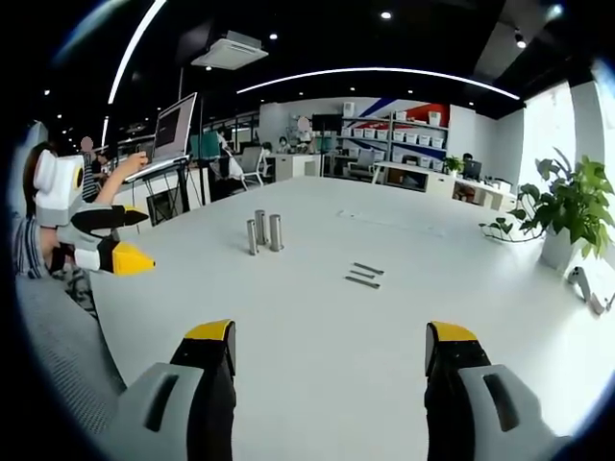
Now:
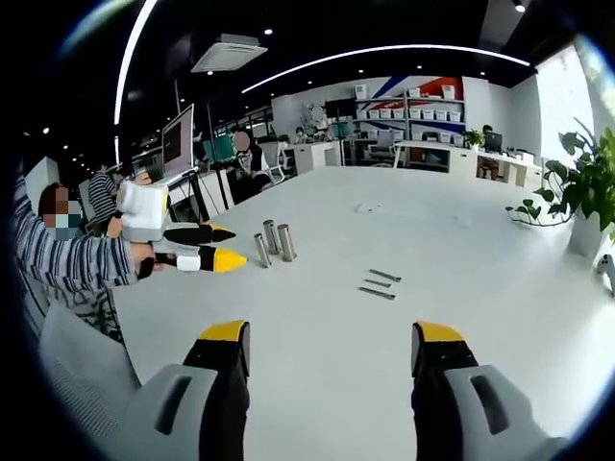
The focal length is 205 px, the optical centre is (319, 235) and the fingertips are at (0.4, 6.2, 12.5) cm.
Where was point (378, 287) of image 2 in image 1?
[363, 277]
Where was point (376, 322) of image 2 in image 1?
[362, 306]
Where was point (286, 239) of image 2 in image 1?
[276, 229]
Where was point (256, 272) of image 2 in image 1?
[243, 258]
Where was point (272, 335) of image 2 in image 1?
[260, 317]
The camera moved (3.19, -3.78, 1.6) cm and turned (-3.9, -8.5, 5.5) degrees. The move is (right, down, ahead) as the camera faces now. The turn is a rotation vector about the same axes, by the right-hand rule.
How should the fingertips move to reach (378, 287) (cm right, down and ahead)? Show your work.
Same point in image 1: (363, 277)
Lens distortion: small
Without the rotation = (363, 277) rotated by (3.9, 8.5, -5.5) degrees = (399, 258)
Shift in y = 258 - 287 = -29 px
Pixels from centre = 258 - 235 = 23 px
Depth = (focal length × move down - pixels from centre × move ahead) / shift = (205 × (-3.78) - 23 × 1.6) / (-29) = (-774.9 - 36.8) / (-29) = -811.7 / (-29) = 28.0 cm
Right of the camera ≈ 8.4 cm
Down from the camera ≈ 7.5 cm
From the fingertips = (right, down, depth) - fingertips = (8.4, 7.5, 28.0) - (0.4, 6.2, 12.5) = (8.0, 1.3, 15.5) cm
Would the fingertips close on that exact spot? no
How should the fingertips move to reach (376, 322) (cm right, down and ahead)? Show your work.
Same point in image 1: (362, 306)
Lens distortion: too large to triangulate
Depth ≈ 22.5 cm
Right of the camera ≈ 6.8 cm
Down from the camera ≈ 10.4 cm
From the fingertips = (right, down, depth) - fingertips = (6.8, 10.4, 22.5) - (0.4, 6.2, 12.5) = (6.4, 4.2, 10.0) cm
Would the fingertips close on that exact spot? no
